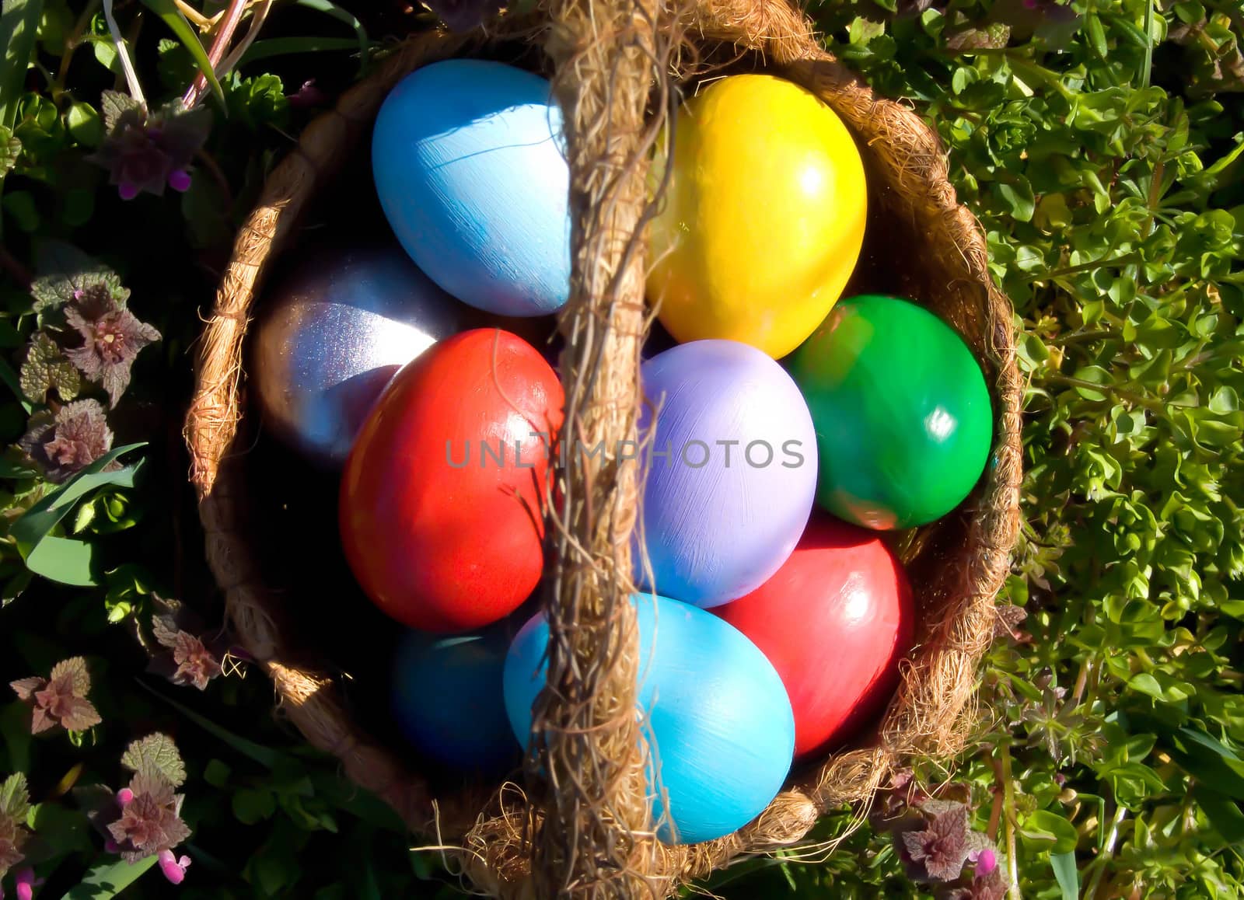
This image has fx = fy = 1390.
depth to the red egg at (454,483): 10.3 in
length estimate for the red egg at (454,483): 2.3 in
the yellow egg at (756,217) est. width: 1.6 in
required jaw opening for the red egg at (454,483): 1.5 in
